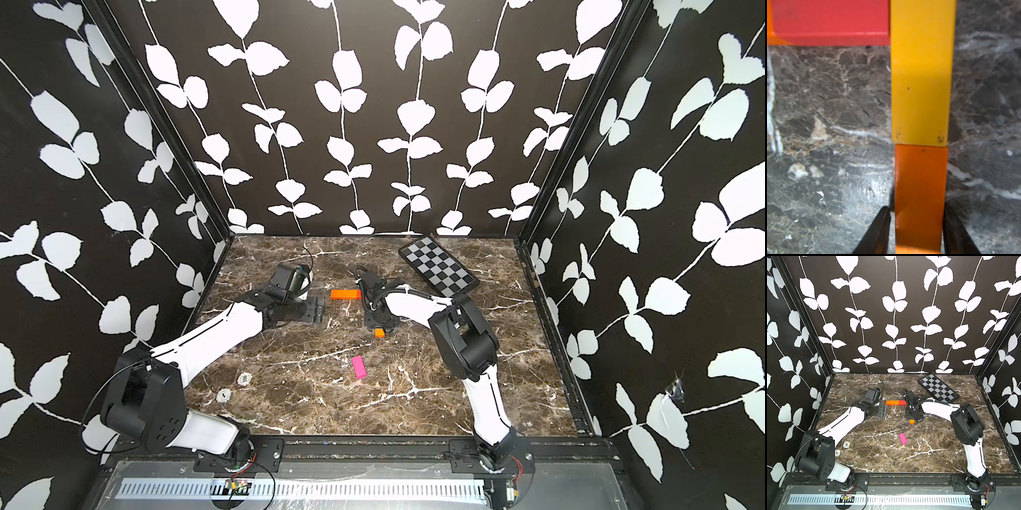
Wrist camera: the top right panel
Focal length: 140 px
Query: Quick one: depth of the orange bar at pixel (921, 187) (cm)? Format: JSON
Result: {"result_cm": 8.0}
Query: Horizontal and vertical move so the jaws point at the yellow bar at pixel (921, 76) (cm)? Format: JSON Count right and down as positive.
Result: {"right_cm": 0.3, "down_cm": -7.9}
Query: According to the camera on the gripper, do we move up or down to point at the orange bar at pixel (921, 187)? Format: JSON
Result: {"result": "up"}
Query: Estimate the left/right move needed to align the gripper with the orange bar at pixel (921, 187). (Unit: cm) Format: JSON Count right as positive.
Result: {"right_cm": 0.3}
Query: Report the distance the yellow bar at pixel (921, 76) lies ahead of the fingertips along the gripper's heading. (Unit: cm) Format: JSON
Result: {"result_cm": 0.9}
